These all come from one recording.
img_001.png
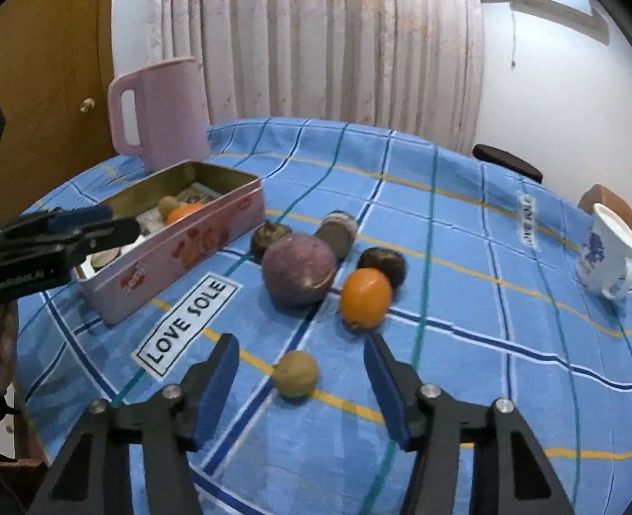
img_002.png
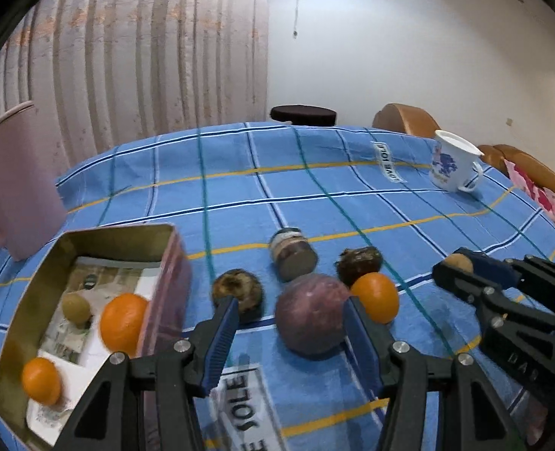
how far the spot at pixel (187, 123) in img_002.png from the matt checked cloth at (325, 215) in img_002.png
approximately 54.0 in

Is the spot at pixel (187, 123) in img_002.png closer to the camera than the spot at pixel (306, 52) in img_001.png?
no

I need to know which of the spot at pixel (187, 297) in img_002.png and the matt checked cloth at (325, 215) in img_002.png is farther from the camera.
the matt checked cloth at (325, 215) in img_002.png

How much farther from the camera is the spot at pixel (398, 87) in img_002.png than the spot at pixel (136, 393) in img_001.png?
70.5 in

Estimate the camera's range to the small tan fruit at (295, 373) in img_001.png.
approximately 5.0 in

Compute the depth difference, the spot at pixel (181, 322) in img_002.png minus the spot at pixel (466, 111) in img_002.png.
approximately -62.8 in

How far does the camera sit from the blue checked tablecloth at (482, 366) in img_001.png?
approximately 5.8 in

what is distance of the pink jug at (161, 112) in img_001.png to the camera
approximately 14.3 in

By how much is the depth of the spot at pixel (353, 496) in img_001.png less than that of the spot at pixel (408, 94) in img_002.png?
71.7 in

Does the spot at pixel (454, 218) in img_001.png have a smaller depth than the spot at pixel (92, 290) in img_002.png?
no

